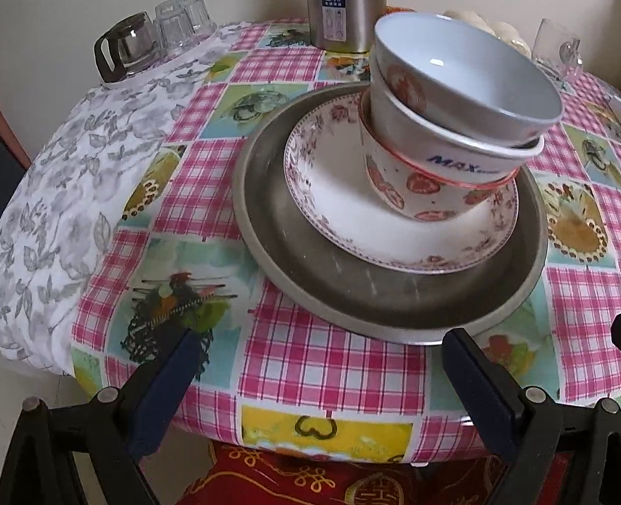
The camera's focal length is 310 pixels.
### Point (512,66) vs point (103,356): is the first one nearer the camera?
Yes.

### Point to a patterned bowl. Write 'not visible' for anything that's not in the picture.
(465,68)

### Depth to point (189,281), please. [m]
0.233

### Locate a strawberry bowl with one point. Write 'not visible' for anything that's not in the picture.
(420,193)

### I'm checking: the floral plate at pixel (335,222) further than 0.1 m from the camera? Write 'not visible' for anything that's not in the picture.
Yes.

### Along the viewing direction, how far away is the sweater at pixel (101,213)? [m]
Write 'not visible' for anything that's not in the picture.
not visible

